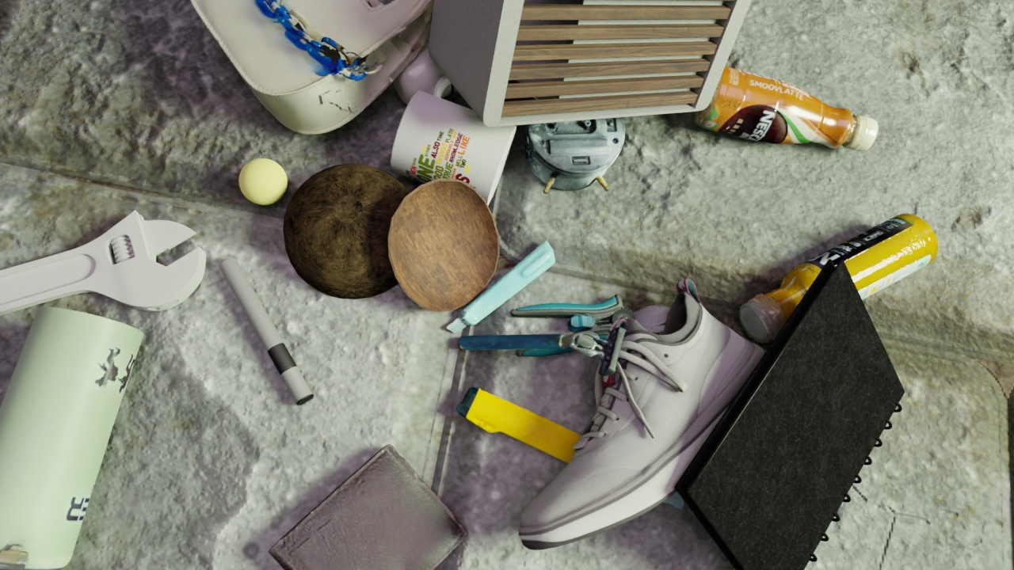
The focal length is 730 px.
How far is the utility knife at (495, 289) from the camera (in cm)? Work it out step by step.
Edges: (449, 331), (552, 249)
Physical size parallel to the image plane ≈ 11.6 cm
Apparent size = sqrt((552 - 449)^2 + (331 - 249)^2) = 132 px
Depth = focal length * physical size / apparent size = 730 * 11.6 / 132 = 64.2 cm
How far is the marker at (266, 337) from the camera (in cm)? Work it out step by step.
Edges: (226, 258), (306, 402)
Physical size parallel to the image plane ≈ 13.8 cm
Apparent size = sqrt((306 - 226)^2 + (402 - 258)^2) = 165 px
Depth = focal length * physical size / apparent size = 730 * 13.8 / 165 = 61.1 cm
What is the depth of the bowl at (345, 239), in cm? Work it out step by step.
Edges: (349, 163), (349, 299)
Physical size parallel to the image plane ≈ 11.5 cm
Apparent size = 299 - 163 = 136 px
Depth = focal length * physical size / apparent size = 730 * 11.5 / 136 = 61.7 cm
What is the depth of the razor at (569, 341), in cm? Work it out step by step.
Edges: (459, 346), (625, 334)
Physical size parallel to the image plane ≈ 13.4 cm
Apparent size = sqrt((625 - 459)^2 + (346 - 334)^2) = 166 px
Depth = focal length * physical size / apparent size = 730 * 13.4 / 166 = 58.9 cm
